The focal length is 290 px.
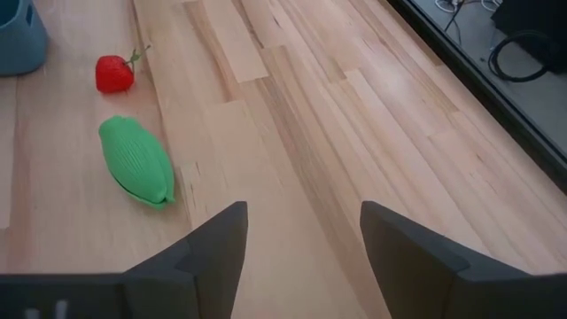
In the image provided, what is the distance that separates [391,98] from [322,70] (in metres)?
0.095

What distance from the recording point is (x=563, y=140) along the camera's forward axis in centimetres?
147.5

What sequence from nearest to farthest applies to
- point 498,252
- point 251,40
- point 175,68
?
point 498,252 < point 175,68 < point 251,40

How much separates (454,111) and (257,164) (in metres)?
0.262

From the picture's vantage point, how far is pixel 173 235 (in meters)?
0.249

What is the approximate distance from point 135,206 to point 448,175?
0.319m

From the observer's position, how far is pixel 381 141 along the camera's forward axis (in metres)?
0.324

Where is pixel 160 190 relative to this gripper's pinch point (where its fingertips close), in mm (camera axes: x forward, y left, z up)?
(130, 110, -5)

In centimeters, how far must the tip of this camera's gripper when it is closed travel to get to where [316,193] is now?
17.7

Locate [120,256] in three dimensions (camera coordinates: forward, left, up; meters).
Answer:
(0.237, 0.132, -0.079)

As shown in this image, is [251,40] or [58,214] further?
[251,40]

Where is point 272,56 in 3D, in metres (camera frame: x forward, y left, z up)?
(0.377, 0.010, 0.138)

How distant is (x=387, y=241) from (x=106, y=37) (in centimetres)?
41.9

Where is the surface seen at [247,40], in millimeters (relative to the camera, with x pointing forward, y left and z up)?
(388, 44, 164)

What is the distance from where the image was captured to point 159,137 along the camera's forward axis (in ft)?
0.976

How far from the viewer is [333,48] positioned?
1.307ft

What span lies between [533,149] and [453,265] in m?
0.378

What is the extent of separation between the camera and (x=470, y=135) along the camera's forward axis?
34.4 centimetres

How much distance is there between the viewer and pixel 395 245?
0.265ft

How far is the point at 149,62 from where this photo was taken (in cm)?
35.0

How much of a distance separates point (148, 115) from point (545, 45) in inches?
89.29

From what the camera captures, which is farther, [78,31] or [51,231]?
[78,31]

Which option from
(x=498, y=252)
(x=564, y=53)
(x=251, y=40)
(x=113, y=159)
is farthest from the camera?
(x=564, y=53)

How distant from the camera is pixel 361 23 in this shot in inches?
17.08

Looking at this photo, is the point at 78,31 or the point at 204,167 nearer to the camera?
the point at 204,167

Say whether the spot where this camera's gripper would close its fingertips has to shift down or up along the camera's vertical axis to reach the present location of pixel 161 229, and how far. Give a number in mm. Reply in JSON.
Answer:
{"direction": "down", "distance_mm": 41}

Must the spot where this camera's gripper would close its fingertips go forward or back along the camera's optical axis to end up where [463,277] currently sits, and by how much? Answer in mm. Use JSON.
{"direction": "back", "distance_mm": 53}
